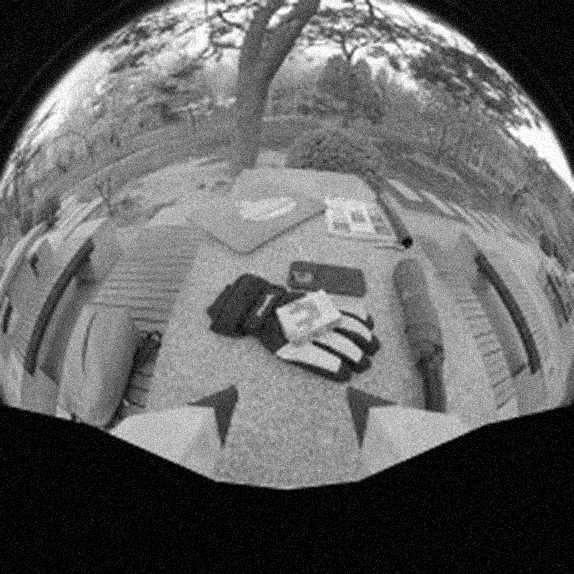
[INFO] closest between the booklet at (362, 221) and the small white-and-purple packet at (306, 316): The small white-and-purple packet
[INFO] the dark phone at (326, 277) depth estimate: 0.416 m
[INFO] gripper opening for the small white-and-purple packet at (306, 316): 0.073 m
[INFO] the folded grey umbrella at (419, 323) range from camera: 0.299 m
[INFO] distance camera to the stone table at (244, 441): 0.216 m
